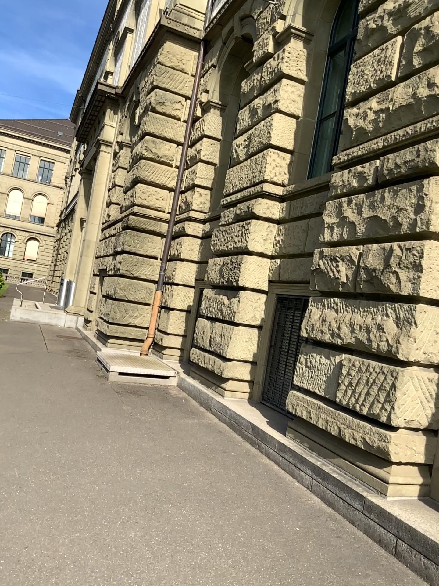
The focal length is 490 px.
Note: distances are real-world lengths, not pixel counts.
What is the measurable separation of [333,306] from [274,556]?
2328mm

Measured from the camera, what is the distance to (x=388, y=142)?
14.7 ft

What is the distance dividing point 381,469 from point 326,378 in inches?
38.5

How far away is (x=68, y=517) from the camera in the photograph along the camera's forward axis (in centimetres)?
319

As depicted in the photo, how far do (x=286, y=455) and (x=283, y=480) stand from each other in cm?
36

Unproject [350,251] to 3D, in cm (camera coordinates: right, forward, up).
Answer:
(124, 461, 33)

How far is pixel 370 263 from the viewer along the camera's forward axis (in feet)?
14.1

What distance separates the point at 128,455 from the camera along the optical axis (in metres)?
4.49

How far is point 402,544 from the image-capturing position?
3.31 metres

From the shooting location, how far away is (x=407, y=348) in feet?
12.5

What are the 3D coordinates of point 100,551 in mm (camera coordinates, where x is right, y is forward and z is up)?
(-691, 2850, -1548)

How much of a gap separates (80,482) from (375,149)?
3.92 metres

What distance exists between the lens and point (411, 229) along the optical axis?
3.95m

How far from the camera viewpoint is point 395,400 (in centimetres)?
383

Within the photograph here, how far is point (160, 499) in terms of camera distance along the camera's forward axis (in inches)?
145

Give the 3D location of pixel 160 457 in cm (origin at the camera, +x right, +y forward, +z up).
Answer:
(-55, 454, -159)
